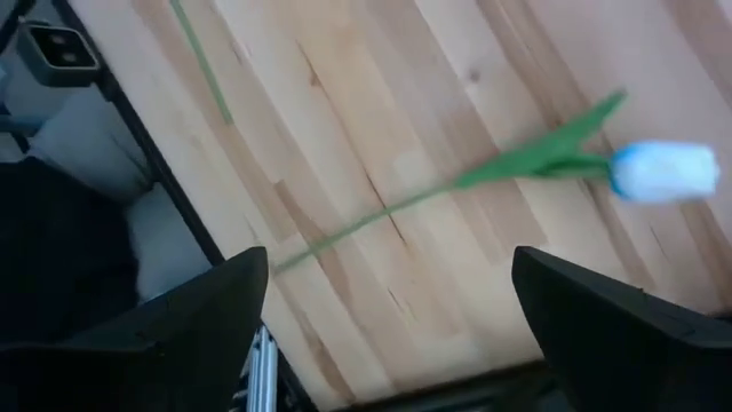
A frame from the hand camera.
For the white bud at [662, 172], is its width over 0.042 m? True or false?
false
Tell me the distance from the viewpoint to the white bud at [662, 172]. [metres] Use a full sentence.
As far as I can tell, the white bud at [662, 172] is 0.191 m from the camera.
